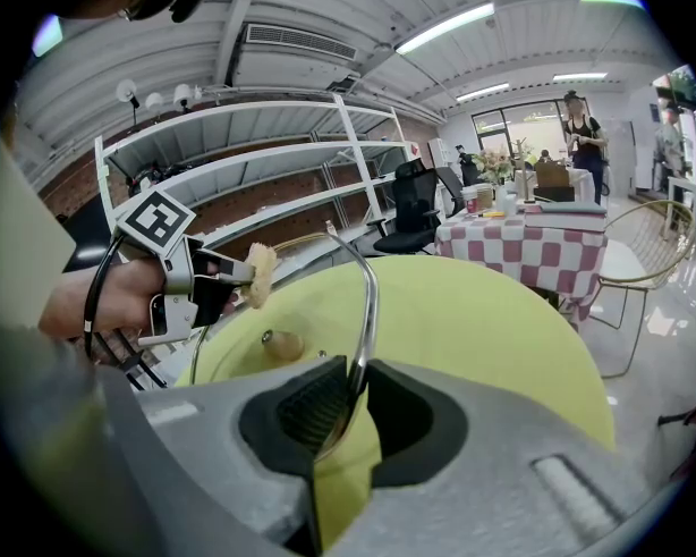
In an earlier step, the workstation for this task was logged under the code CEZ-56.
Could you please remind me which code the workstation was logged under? The workstation was logged under the code CEZ-56.
how far apart the point at pixel column 283, row 347 and the spot at pixel column 314, row 176
Give it in inches. 85 inches.
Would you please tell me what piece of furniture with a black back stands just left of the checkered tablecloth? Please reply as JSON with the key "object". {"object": "office chair"}
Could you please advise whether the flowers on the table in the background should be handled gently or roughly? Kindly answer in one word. Gently
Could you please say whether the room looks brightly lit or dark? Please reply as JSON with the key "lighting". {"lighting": "brightly lit"}
For this image, is the spot at pixel column 481, row 280 less than 4 inches away from the camera? No.
